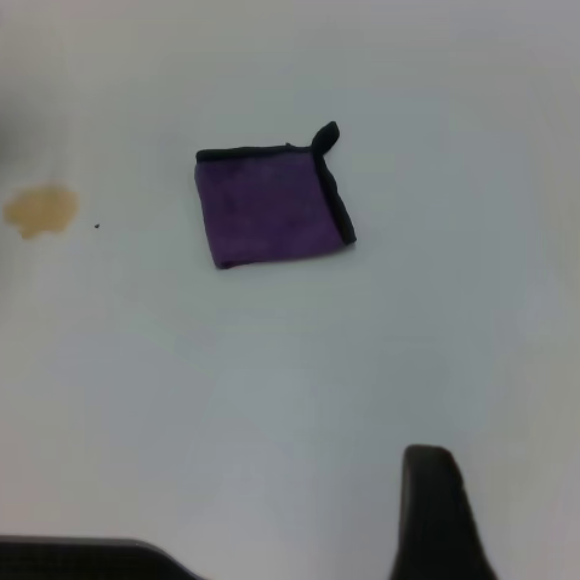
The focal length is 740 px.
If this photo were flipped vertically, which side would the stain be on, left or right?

left

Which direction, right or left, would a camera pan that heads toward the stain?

left

